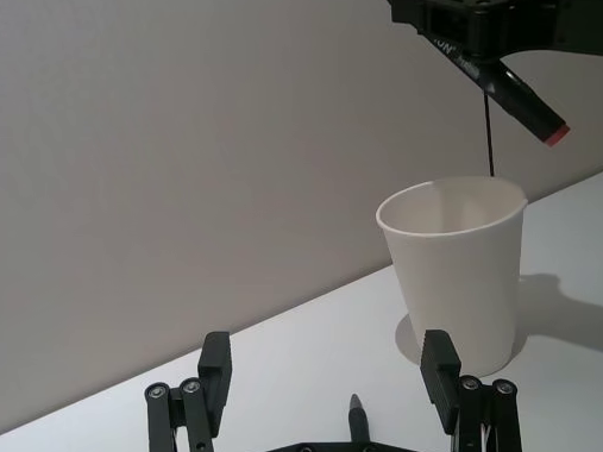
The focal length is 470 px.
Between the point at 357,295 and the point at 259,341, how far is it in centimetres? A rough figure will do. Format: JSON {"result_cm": 10}
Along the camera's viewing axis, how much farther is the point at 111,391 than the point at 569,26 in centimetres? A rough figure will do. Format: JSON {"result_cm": 19}
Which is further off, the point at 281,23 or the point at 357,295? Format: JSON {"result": "point at 357,295"}
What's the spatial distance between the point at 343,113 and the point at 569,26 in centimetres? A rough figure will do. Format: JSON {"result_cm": 22}
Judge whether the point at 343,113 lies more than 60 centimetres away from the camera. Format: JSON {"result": false}
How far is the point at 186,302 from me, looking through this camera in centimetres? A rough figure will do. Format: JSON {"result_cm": 40}
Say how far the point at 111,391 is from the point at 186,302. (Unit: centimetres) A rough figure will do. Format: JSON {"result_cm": 10}
